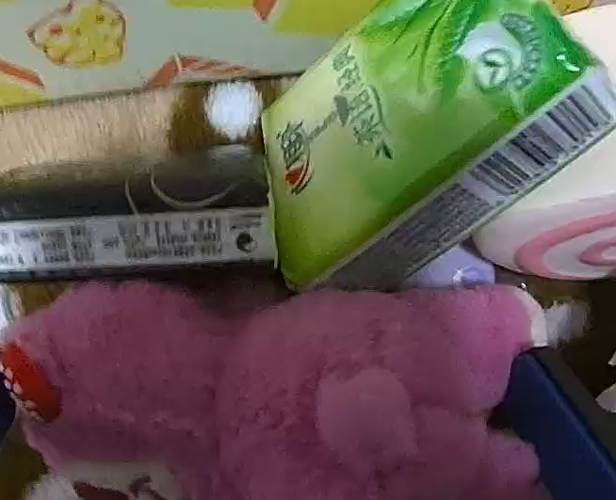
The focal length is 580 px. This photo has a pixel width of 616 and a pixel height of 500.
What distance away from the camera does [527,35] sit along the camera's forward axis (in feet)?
0.29

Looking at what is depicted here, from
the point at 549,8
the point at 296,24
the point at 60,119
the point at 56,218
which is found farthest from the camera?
the point at 60,119

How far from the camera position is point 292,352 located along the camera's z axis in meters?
0.10

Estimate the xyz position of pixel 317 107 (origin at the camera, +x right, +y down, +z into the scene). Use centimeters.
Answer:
(0.2, -3.1, 12.3)

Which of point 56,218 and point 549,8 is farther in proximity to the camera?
point 56,218

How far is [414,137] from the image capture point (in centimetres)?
10.2

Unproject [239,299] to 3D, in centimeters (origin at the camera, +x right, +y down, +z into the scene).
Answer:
(-1.3, 1.0, 11.5)

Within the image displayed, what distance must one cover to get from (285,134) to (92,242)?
1.97 inches

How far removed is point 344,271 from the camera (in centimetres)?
11.8

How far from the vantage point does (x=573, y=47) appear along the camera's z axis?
0.273ft

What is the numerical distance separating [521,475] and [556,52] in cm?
7.3

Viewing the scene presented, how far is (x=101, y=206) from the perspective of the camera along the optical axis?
0.353ft

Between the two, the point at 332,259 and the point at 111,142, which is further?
the point at 111,142

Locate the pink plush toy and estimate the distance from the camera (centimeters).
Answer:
(271,438), 9.4 centimeters

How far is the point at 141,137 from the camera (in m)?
0.16

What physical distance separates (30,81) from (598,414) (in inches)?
6.50

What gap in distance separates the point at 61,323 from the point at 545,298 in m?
0.12

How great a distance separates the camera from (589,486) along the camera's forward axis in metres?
0.08
